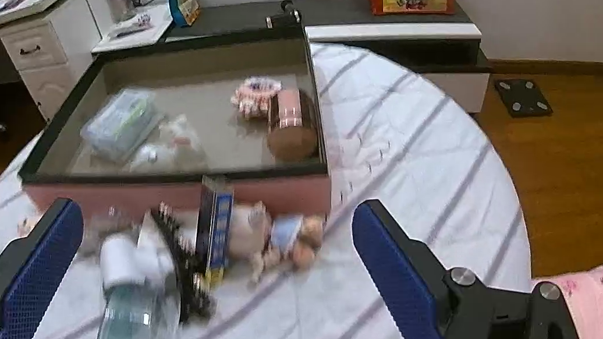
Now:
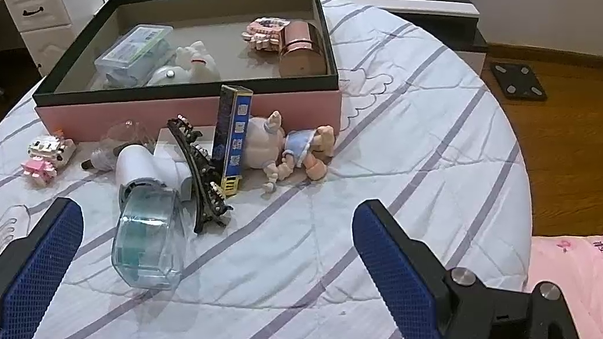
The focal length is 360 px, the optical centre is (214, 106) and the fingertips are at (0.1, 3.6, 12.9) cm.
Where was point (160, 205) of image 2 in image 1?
[141, 304]
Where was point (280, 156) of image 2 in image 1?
[266, 247]
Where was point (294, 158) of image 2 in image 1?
[280, 249]
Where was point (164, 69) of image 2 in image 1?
[147, 148]
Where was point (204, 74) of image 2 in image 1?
[188, 154]
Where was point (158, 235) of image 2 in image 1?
[140, 333]
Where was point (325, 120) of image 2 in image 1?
[313, 206]
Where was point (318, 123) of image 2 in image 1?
[306, 210]
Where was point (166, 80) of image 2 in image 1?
[148, 164]
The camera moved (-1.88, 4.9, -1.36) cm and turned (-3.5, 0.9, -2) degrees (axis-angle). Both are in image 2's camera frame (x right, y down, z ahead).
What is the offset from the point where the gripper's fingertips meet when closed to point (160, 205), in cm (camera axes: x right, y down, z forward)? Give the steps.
In image 1: (141, 304)
Lens distortion: too large to triangulate
Depth ≈ 21.5 cm
Right of the camera ≈ -3.4 cm
Down from the camera ≈ 6.1 cm
From the fingertips = (right, down, depth) - fingertips = (-3.4, 6.1, 21.5) - (0.1, 3.6, 12.9) = (-3.5, 2.5, 8.6) cm
Would closing now pinch that exact spot? no
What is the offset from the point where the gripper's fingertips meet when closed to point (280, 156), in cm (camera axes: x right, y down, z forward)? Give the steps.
In image 1: (266, 247)
Lens distortion: too large to triangulate
Depth ≈ 26.5 cm
Right of the camera = (x - centre x) · depth / focal length = (280 - 214) · 26.5 / 360 = 4.9 cm
Down from the camera = (y - centre y) · depth / focal length = (156 - 106) · 26.5 / 360 = 3.7 cm
From the fingertips = (right, down, depth) - fingertips = (4.9, 3.7, 26.5) - (0.1, 3.6, 12.9) = (4.8, 0.1, 13.6) cm
Would closing now pinch that exact spot? no
